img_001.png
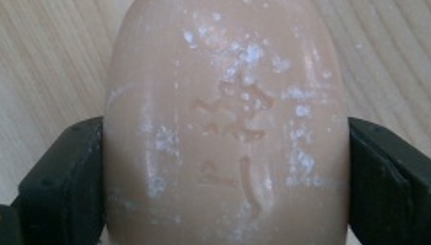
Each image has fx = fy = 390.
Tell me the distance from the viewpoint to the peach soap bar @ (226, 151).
7.7 centimeters.
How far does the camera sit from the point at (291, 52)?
8.2 centimeters.
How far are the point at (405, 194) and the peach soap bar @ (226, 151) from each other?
3.4 centimeters.
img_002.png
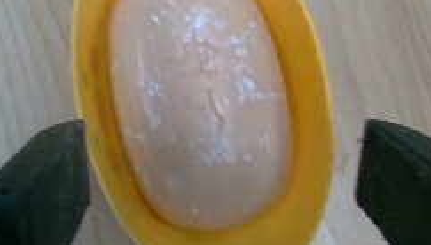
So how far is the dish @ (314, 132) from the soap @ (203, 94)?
4.0 centimeters.
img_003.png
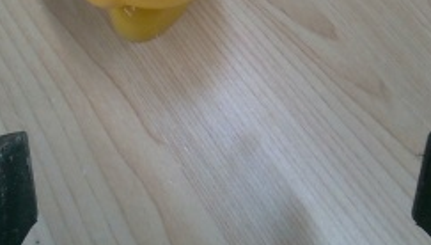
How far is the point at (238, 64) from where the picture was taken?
17.8 centimeters.
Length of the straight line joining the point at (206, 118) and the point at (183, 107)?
1.1 centimeters.
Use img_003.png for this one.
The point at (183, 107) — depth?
17.2 centimeters.
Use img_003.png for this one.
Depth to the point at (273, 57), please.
17.9 centimeters.
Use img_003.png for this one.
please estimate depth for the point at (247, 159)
16.5 centimeters.
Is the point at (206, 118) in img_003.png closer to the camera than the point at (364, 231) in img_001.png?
Nope.
